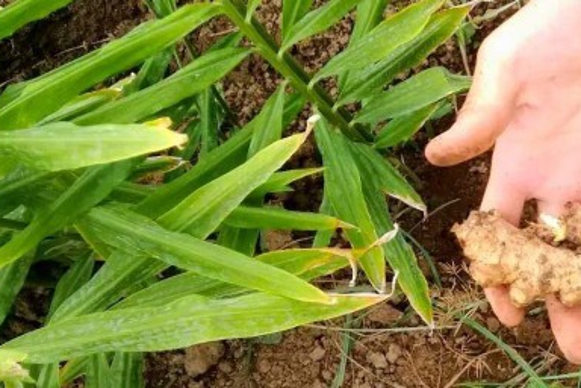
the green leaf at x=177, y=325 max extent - 17 cm
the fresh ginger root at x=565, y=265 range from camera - 70 cm
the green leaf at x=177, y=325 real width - 2 cm
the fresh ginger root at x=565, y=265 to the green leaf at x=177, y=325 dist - 19 cm
